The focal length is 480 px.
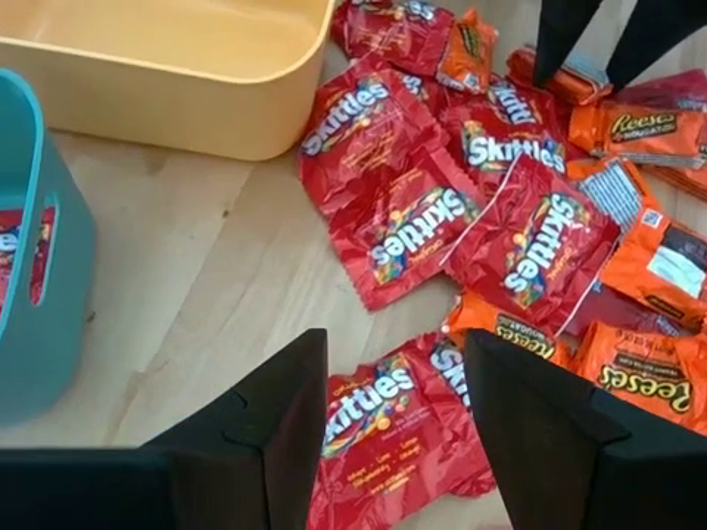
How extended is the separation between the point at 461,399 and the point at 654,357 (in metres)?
0.098

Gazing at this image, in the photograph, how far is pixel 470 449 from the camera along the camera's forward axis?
0.207 metres

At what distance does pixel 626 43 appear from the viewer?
28.9 cm

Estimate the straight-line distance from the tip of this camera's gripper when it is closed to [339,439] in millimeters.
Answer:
110

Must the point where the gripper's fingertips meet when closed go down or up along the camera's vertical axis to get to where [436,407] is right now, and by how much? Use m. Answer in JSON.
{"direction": "down", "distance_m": 0.043}

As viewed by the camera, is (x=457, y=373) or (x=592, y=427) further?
(x=457, y=373)

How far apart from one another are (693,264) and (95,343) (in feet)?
0.975

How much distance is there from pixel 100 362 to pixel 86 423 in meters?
0.028

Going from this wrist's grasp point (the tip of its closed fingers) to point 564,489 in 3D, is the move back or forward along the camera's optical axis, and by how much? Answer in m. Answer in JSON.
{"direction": "back", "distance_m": 0.045}

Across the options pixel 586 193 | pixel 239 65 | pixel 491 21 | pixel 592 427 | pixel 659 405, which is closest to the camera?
pixel 592 427

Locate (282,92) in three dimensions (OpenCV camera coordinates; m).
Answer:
(-0.031, -0.076, 0.211)

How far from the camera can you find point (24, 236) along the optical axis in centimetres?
16.4

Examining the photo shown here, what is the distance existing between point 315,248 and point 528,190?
0.115 metres

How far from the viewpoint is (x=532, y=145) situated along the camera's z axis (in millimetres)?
259

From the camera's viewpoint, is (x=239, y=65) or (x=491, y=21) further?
(x=491, y=21)

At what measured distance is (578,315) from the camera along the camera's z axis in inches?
9.52

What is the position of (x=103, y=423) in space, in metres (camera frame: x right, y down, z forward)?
(-0.114, 0.072, 0.216)

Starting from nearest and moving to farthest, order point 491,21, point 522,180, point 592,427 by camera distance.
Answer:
point 592,427, point 522,180, point 491,21

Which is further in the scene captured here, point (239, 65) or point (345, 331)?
point (239, 65)

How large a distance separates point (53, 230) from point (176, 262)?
0.064 metres

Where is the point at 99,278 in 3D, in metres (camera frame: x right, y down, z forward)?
(-0.129, 0.007, 0.242)

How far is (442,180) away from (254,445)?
216 millimetres

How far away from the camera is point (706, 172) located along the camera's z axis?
0.904 ft

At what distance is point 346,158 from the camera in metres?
0.264

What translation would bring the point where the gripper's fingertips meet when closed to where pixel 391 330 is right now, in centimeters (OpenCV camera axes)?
(0.8, 1.3, 13.2)

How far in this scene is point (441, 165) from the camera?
0.259m

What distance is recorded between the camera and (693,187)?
0.283 meters
